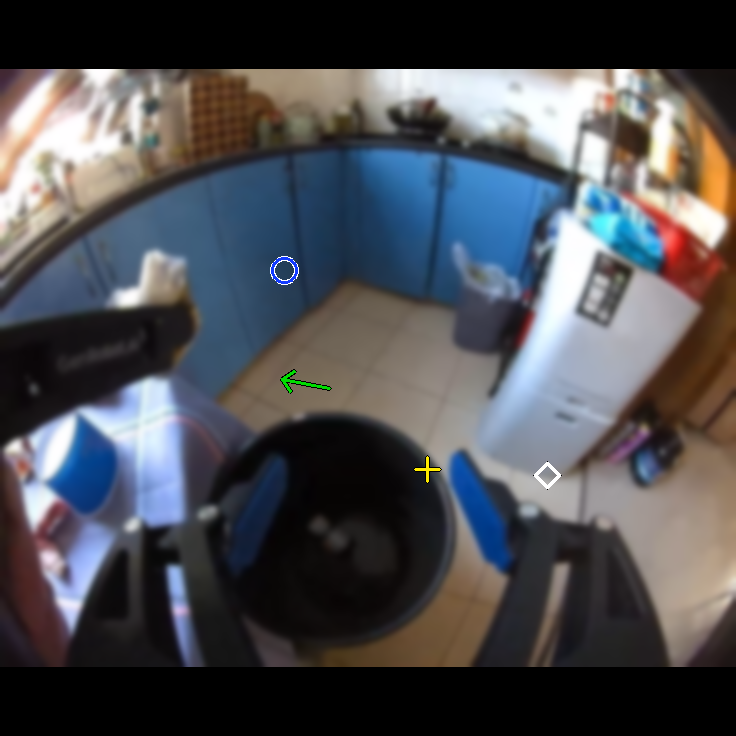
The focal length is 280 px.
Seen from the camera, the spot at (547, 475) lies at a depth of 0.754 meters.
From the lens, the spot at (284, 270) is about 1.003 meters away.
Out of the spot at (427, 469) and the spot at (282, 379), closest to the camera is the spot at (427, 469).
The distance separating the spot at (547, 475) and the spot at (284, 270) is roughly 1.198 meters.
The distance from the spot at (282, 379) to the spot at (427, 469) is 0.870 meters.
